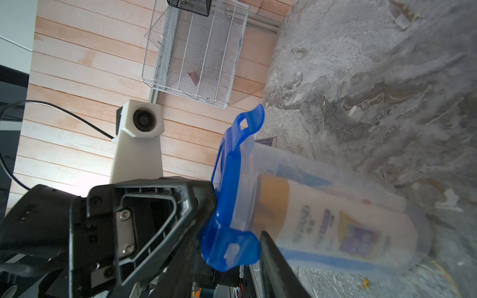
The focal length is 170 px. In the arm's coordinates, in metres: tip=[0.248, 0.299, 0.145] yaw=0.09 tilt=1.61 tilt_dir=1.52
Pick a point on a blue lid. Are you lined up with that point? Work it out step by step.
Blue lid: at (227, 196)
Where the gripper would land, going straight down: (230, 241)
Gap right in the image ≈ 0.026 m
Gap up in the image ≈ 0.002 m
Image right, in the arm's axes = (cos(yaw), sin(yaw)) = (cos(0.09), sin(0.09)) = (0.996, 0.090)
Image up, in the arm's axes = (-sin(yaw), cos(yaw)) = (-0.090, 0.996)
Move = gap right × image right + gap up × image up = 0.026 × (0.996, 0.090) + 0.002 × (-0.090, 0.996) = (0.026, 0.004) m
New position = tip + move = (0.248, 0.299) + (0.026, 0.004) = (0.274, 0.303) m
Length of the move = √(0.026² + 0.004²) = 0.026 m
Lined up (within 0.02 m)? 0.026 ≥ 0.02, so no
